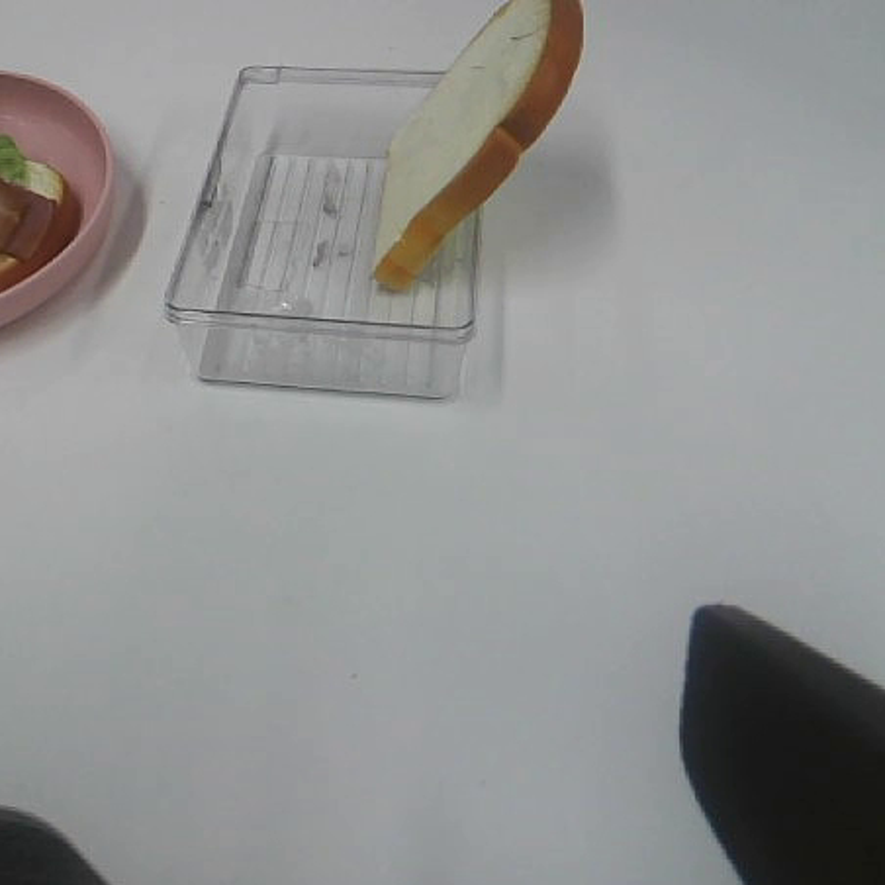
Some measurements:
- Need to align with the bread slice at (490, 106): what's my horizontal and vertical correction? In mm, please. Answer in JSON. Count right and up as positive.
- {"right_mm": 89, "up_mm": 53}
- gripper pushed 100 mm where it points... still short of the bread slice at (490, 106)? Answer in JSON.
- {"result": true}
